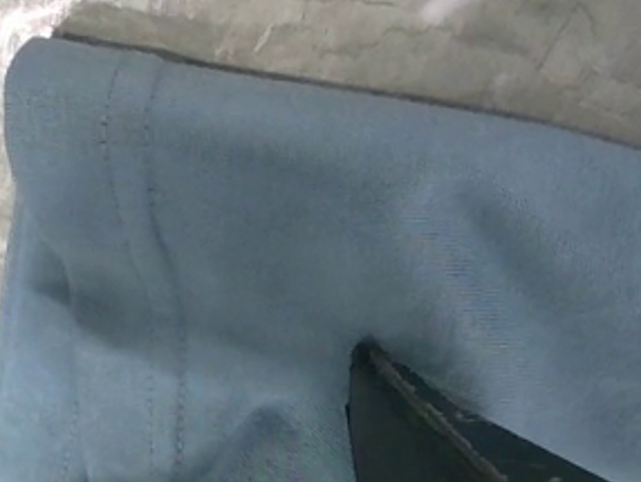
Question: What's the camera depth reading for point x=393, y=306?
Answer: The z-distance from the camera to point x=393, y=306 is 15.4 cm.

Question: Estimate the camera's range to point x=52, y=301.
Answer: In this image, the depth of point x=52, y=301 is roughly 16.4 cm.

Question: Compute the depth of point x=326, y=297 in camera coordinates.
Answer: In camera coordinates, point x=326, y=297 has a depth of 15.6 cm.

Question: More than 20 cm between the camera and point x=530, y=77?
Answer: no

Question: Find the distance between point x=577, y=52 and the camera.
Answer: The estimated depth of point x=577, y=52 from the camera is 14.0 cm.

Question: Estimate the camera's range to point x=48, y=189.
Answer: Point x=48, y=189 sits 14.7 cm from the camera.

